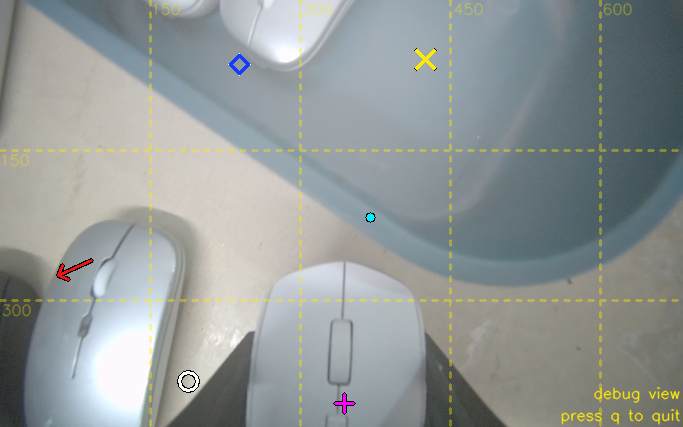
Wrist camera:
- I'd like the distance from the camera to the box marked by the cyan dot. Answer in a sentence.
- In camera coordinates, the box marked by the cyan dot has a depth of 59 mm.
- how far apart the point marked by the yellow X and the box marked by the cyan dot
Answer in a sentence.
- The actual distance between the point marked by the yellow X and the box marked by the cyan dot is close to 108 mm.
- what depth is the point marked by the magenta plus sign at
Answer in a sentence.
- The point marked by the magenta plus sign lies at roughly 72 mm from the camera.
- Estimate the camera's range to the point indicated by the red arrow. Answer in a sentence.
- By my estimate, the point indicated by the red arrow is 108 mm from the camera.
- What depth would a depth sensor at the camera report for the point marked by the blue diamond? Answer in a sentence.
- The depth of the point marked by the blue diamond is 130 mm.
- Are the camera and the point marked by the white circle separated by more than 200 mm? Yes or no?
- no
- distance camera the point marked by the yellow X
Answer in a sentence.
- The camera sees the point marked by the yellow X at a depth of 126 mm.
